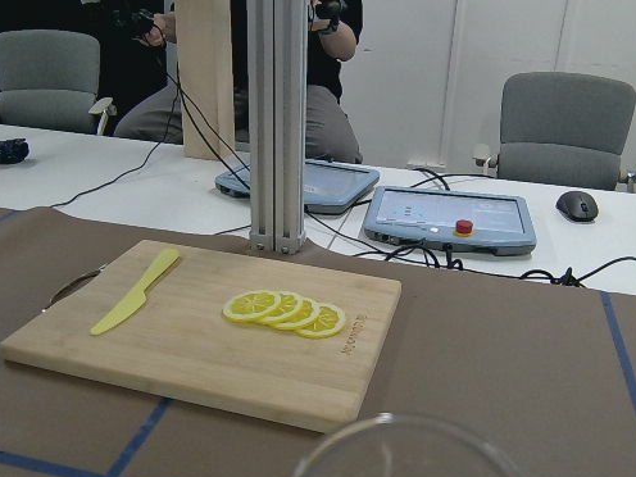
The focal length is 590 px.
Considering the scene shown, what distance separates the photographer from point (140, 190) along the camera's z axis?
4.100 feet

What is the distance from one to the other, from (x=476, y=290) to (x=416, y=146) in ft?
6.631

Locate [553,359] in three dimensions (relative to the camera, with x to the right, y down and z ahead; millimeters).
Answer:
(230, 119, 573)

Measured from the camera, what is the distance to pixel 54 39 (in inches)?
101.23

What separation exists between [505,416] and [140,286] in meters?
0.390

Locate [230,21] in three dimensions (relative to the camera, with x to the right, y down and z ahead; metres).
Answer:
(-0.207, -0.513, 1.397)

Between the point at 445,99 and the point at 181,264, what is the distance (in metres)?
2.056

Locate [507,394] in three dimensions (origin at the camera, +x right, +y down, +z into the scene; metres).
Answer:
(0.170, 0.140, 0.528)

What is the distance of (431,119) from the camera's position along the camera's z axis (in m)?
2.575

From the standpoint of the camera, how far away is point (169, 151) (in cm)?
149.1

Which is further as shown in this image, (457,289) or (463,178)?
(463,178)

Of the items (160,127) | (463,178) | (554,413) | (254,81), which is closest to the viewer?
(554,413)

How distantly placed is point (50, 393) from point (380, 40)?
2257 millimetres

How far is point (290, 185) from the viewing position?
71.3 cm

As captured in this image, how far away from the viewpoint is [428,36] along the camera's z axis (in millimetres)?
2436

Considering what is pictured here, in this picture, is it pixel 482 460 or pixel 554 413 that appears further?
pixel 554 413

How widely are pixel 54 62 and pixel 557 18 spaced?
6.943ft

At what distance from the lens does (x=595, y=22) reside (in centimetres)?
225.7

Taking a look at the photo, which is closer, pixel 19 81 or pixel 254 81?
pixel 254 81

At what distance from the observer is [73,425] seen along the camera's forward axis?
1.602ft

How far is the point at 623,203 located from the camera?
1240 millimetres

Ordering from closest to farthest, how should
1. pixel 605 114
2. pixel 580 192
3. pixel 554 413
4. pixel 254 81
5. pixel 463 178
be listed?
pixel 554 413 → pixel 254 81 → pixel 580 192 → pixel 463 178 → pixel 605 114

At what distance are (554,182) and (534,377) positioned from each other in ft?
5.405
